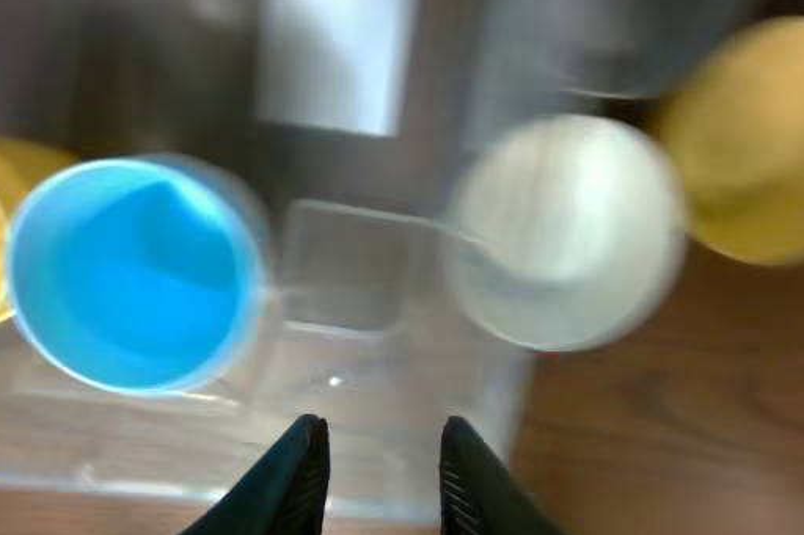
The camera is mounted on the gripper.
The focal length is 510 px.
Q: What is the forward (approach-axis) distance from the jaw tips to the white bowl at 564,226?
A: 0.215m more.
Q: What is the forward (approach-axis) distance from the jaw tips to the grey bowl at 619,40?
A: 0.238m more.
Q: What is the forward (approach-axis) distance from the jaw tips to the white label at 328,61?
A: 0.220m more.
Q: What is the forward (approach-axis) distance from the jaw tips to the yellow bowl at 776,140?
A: 0.238m more.
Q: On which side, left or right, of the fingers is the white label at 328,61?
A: Left, I think.
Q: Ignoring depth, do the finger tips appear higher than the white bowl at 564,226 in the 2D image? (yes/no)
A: No.
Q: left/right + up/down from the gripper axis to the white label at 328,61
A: You'd move 0.028m left and 0.060m up.
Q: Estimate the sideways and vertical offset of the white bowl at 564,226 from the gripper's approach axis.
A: Move 0.109m right and 0.030m down.
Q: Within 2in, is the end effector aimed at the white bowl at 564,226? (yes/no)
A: No
